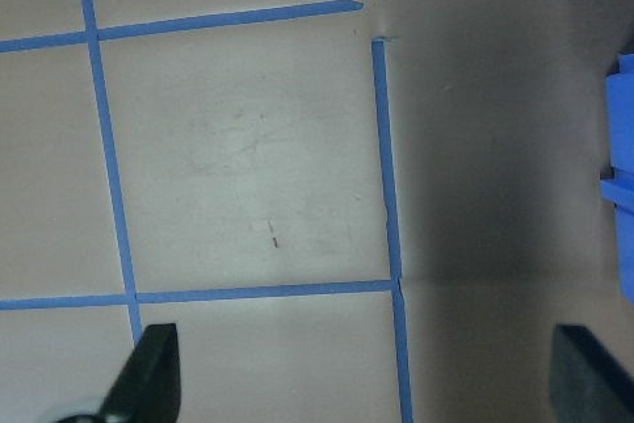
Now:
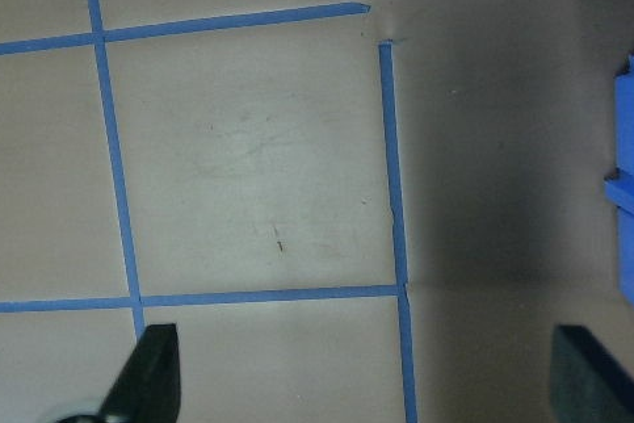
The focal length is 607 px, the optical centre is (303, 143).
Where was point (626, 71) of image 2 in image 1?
[617, 70]
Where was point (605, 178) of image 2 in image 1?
[601, 177]
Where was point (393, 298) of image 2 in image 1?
[387, 293]
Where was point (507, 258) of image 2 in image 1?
[500, 252]
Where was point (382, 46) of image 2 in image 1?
[375, 43]
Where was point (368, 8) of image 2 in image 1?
[360, 6]
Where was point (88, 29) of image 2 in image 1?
[81, 28]
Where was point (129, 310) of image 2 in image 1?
[125, 307]
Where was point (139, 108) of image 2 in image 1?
[134, 106]
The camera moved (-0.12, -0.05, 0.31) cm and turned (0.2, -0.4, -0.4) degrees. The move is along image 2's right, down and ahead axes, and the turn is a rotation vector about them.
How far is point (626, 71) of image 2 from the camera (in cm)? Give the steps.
Same point in image 1: (617, 70)
Lens distortion: small
With the camera's turn undone = (617, 70) rotated by (-0.2, 0.4, 0.4) degrees = (623, 74)
Shift in x = 623 − 626 = -3 px, too small to triangulate
Depth ≈ 46.9 cm
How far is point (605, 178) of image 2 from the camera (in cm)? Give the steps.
Same point in image 1: (601, 177)
Lens distortion: small
With the camera's turn undone = (601, 177) rotated by (-0.2, 0.4, 0.4) degrees = (606, 181)
Shift in y = 181 − 178 = 3 px, too small to triangulate
Depth ≈ 48.4 cm
